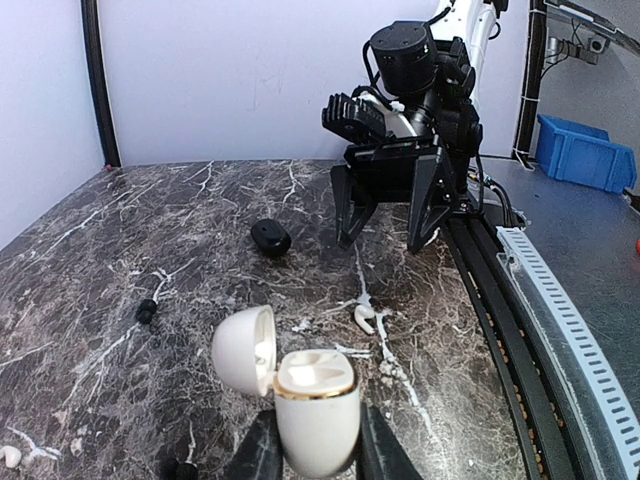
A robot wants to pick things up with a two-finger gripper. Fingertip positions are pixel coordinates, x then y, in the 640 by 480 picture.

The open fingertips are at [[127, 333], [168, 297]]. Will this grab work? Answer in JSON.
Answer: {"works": true}

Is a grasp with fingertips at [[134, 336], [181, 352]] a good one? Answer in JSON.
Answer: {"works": false, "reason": "misses"}

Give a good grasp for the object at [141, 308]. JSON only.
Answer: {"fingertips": [[131, 311], [162, 317]]}

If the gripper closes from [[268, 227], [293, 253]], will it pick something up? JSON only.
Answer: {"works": true}

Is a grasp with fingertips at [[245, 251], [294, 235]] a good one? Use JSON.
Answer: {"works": true}

